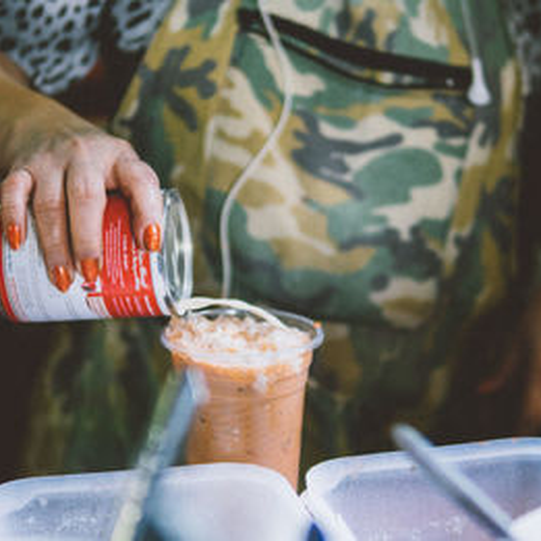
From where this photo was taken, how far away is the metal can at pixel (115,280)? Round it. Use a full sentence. The metal can at pixel (115,280) lies at roughly 63 centimetres from the camera.
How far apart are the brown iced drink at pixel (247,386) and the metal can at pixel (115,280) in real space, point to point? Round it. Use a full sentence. The 3D distance between the brown iced drink at pixel (247,386) and the metal can at pixel (115,280) comes to 9 centimetres.
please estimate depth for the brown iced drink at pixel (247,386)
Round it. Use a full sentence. Seen from the camera, the brown iced drink at pixel (247,386) lies at a depth of 65 centimetres.
